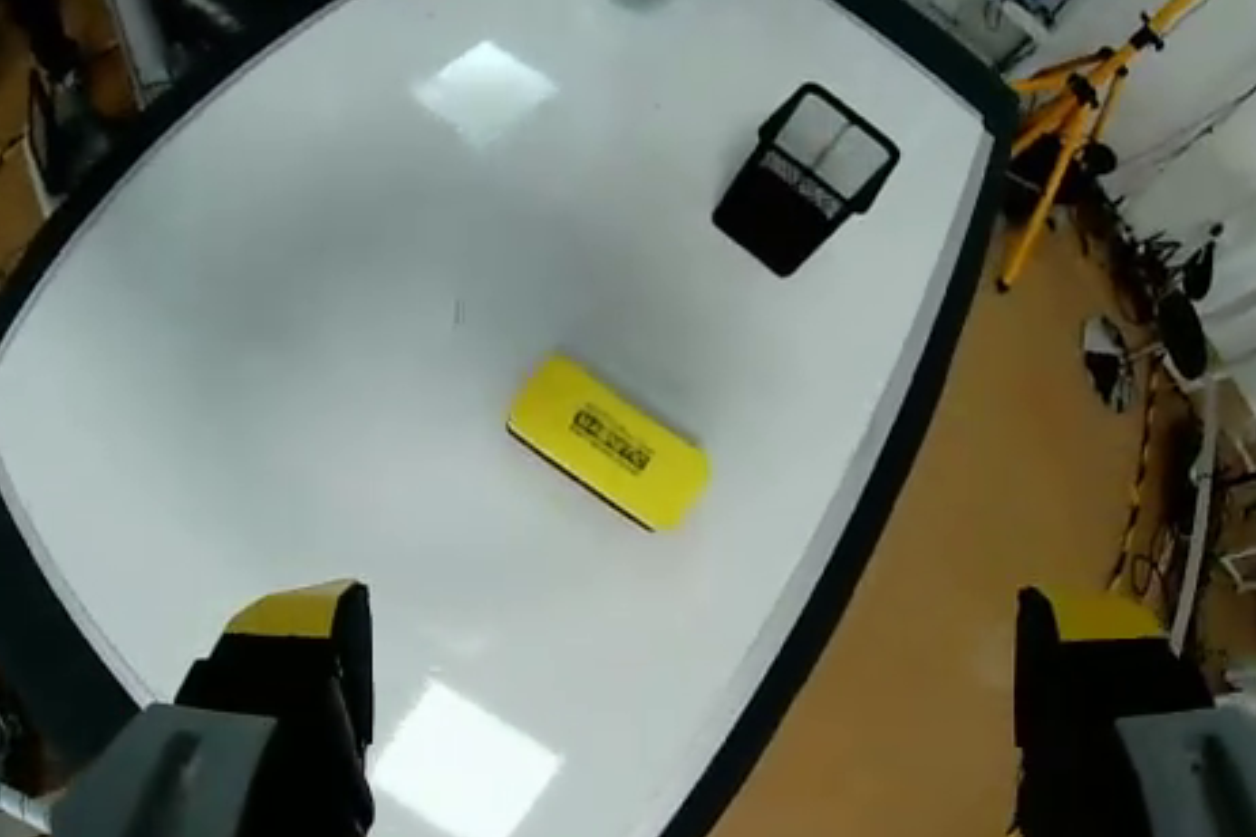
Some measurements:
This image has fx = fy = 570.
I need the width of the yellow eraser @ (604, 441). 5.0 cm
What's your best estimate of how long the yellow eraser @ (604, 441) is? 10.9 cm
